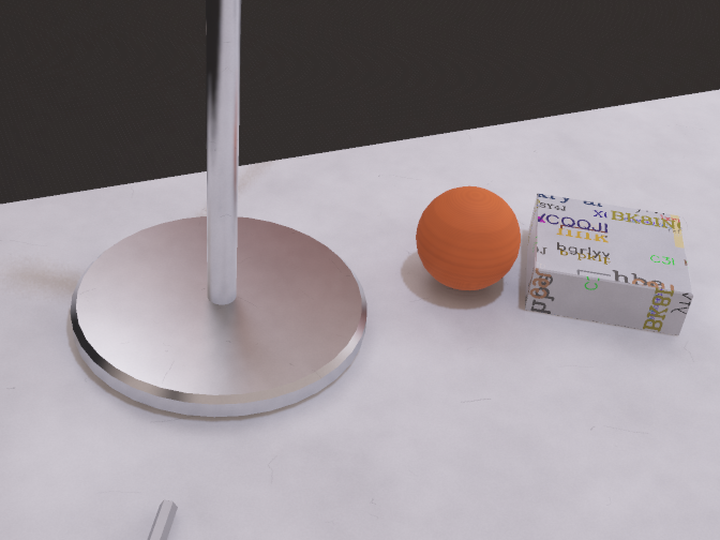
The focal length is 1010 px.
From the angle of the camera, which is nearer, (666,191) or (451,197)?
(451,197)

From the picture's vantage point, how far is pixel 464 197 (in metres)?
0.53

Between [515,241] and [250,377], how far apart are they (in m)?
0.16

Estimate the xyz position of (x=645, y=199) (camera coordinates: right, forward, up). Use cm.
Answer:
(18.4, 65.2, 4.5)

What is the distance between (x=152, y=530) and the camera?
1.330ft

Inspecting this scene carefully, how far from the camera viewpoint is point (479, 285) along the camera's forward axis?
0.54 meters

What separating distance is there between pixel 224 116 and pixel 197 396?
12.7 centimetres

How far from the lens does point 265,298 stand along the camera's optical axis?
0.52 m

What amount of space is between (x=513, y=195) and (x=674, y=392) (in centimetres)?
18.4

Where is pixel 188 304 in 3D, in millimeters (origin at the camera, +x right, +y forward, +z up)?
(-87, 507, -18)

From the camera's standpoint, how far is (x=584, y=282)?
20.96 inches

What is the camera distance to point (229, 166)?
0.46 m

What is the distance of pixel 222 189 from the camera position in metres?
0.47

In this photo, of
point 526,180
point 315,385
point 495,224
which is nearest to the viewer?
point 315,385

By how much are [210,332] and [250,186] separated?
0.15 meters

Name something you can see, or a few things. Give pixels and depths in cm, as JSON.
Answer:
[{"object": "ball", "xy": [468, 238], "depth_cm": 52.1}, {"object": "box", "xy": [608, 265], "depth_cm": 54.0}]

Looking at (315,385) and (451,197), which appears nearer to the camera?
(315,385)

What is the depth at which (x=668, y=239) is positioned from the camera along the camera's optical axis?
1.855 ft
